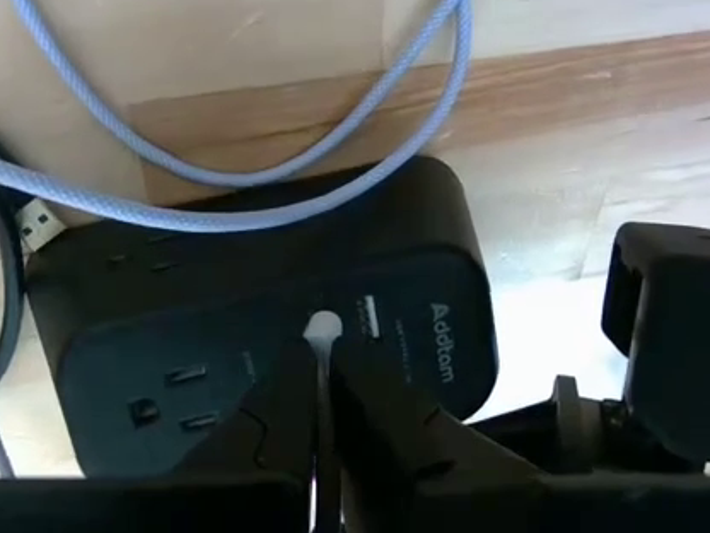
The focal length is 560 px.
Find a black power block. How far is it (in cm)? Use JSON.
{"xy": [171, 311], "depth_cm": 13.3}
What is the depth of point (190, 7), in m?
0.140
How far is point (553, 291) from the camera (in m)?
0.225
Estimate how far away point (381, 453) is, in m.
0.067
